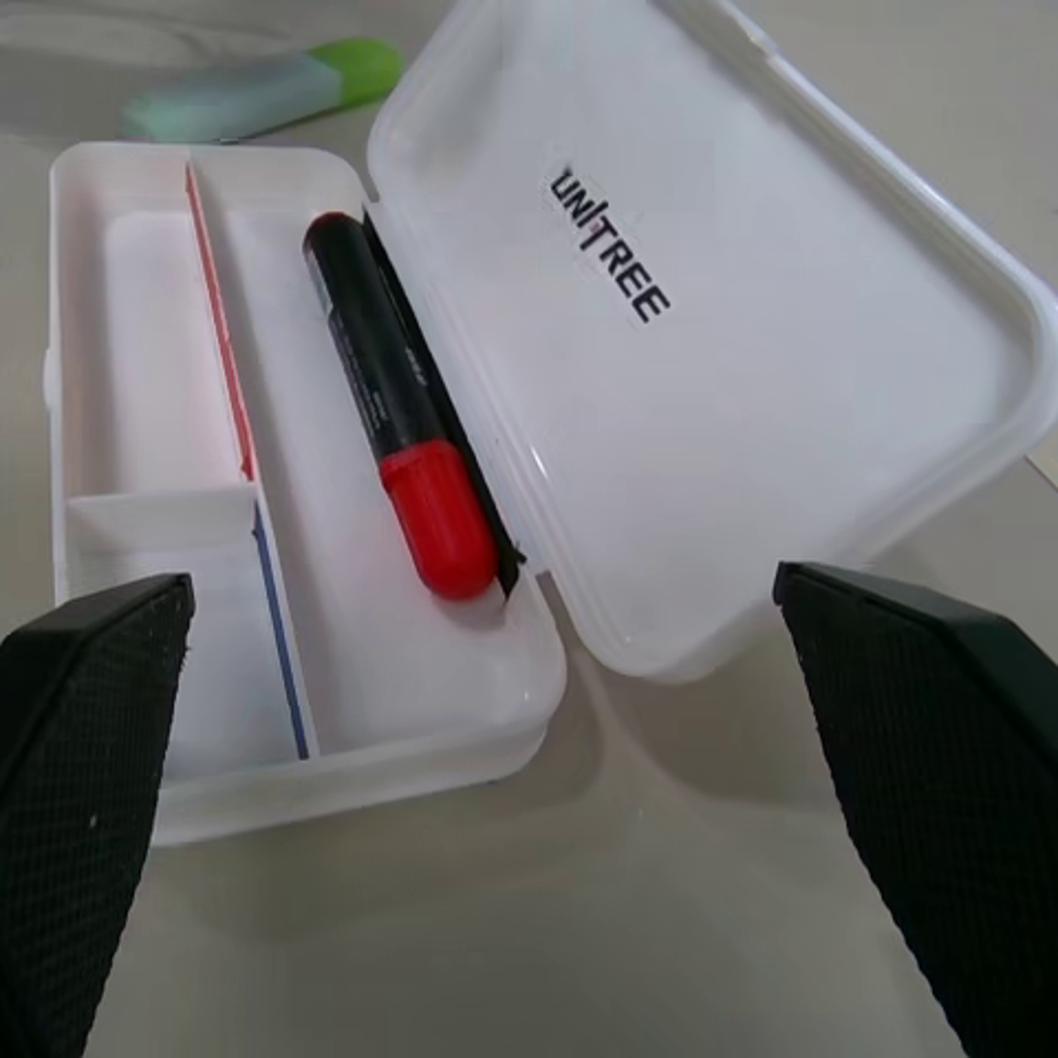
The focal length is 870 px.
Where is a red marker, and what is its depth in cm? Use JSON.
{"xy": [424, 474], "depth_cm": 18.4}
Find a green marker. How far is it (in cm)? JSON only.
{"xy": [243, 100], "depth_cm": 30.8}
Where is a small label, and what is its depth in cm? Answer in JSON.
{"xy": [600, 241], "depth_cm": 18.6}
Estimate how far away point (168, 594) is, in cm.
9.6
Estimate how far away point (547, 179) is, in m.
0.204
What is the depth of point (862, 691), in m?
0.084
